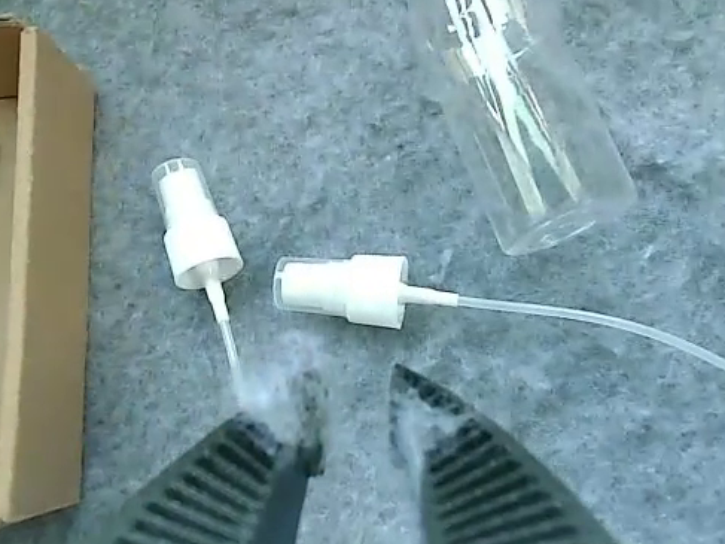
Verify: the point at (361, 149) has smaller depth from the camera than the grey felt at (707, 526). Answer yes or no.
no
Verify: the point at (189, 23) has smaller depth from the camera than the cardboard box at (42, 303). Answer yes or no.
no
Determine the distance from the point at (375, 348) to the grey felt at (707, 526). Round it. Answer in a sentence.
In the real scene, the point at (375, 348) and the grey felt at (707, 526) are separated by 11cm, point to point.
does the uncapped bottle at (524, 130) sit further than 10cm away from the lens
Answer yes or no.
yes
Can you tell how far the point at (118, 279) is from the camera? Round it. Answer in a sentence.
Along the camera's viewing axis, the point at (118, 279) is 23cm out.
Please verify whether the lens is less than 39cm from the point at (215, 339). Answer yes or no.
yes
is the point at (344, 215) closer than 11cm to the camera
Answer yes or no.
no
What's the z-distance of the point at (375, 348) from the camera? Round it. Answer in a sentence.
The distance between the lens and the point at (375, 348) is 22cm.
